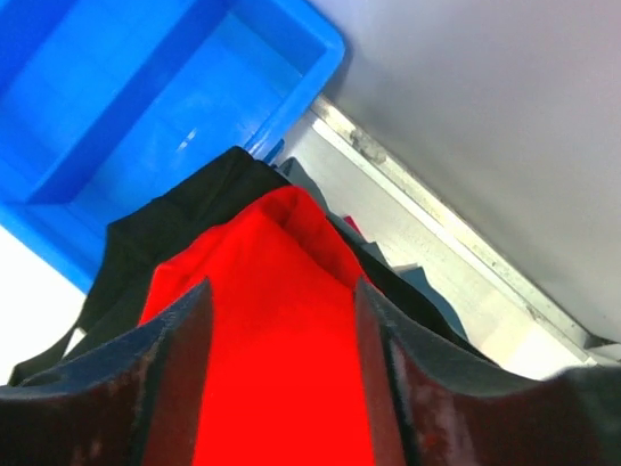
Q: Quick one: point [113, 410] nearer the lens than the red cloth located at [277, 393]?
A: Yes.
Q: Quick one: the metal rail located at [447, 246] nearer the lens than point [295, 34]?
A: No.
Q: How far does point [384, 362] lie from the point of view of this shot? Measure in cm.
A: Approx. 10.3 cm.
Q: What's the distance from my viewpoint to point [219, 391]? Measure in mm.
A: Approx. 220 mm.
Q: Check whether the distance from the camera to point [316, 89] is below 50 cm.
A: Yes.
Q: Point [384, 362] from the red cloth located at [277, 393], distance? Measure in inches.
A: Approx. 5.3 in.
